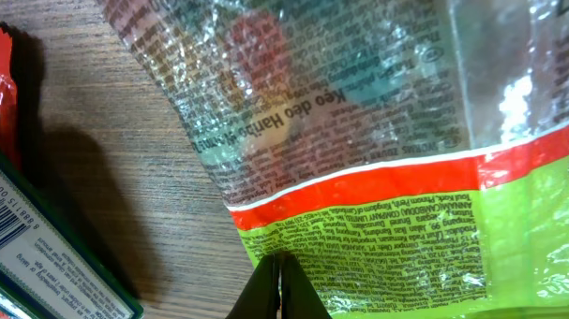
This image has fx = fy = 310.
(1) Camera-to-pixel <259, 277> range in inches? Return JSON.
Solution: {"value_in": 3.0}
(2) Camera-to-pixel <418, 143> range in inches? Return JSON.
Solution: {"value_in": 2.9}
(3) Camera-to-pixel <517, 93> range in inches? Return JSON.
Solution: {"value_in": 2.6}
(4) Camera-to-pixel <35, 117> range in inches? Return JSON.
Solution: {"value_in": 4.1}
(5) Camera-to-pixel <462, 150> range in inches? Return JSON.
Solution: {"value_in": 2.8}
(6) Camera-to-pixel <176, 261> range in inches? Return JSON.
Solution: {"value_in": 4.8}
